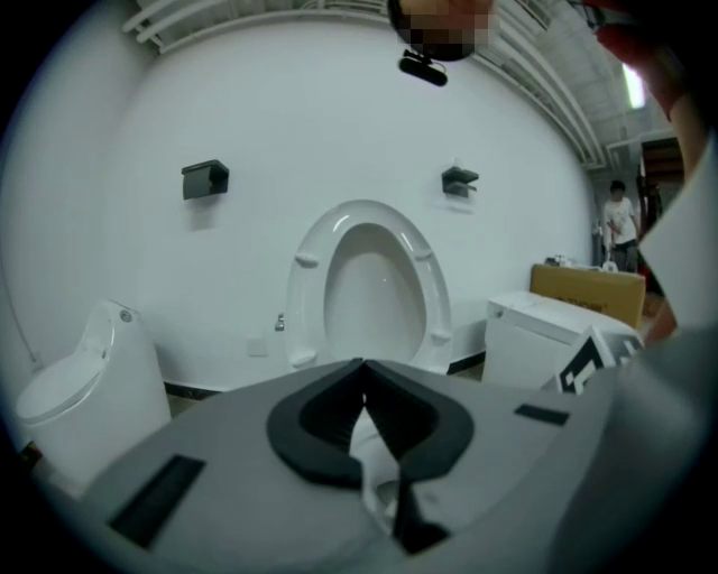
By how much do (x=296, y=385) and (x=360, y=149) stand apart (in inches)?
32.50

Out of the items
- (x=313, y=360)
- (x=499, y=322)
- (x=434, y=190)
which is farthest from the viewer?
(x=434, y=190)

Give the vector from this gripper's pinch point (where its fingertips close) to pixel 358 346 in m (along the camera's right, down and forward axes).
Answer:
(-0.013, 0.088, 0.252)

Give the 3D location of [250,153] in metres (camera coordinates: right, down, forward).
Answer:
(-0.454, -0.543, 0.520)

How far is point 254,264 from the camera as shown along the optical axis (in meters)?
0.591

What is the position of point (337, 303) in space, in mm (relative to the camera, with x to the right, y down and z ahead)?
(-51, 42, 363)

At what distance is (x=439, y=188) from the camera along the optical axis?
0.707 meters

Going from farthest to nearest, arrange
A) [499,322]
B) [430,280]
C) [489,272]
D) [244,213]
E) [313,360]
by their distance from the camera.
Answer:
1. [489,272]
2. [499,322]
3. [244,213]
4. [430,280]
5. [313,360]

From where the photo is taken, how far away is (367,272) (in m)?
0.384

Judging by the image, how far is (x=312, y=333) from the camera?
0.293 metres

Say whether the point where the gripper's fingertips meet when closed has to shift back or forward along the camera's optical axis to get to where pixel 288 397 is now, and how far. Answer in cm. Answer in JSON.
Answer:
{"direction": "back", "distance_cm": 4.8}

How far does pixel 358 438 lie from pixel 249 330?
592 mm

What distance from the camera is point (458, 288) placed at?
0.796m

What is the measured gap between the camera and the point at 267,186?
1.840 feet

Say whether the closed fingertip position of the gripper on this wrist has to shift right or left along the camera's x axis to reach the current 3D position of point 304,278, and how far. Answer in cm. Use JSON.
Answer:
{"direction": "left", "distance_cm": 11.3}

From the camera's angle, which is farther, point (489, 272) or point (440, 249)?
point (489, 272)

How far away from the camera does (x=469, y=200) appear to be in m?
0.751

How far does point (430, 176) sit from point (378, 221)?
58.2 centimetres

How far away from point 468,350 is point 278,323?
3.353 ft

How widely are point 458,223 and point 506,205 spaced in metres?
0.481

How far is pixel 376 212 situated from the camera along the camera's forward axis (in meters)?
0.359

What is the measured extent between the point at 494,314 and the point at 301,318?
0.816 m

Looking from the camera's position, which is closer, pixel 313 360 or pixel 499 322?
pixel 313 360

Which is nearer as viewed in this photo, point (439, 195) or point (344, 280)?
point (344, 280)

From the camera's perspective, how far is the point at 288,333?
0.288m

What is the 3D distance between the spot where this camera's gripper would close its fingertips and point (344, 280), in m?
0.273

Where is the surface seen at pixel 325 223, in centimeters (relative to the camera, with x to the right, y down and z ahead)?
(-7.1, -12.4, 33.2)
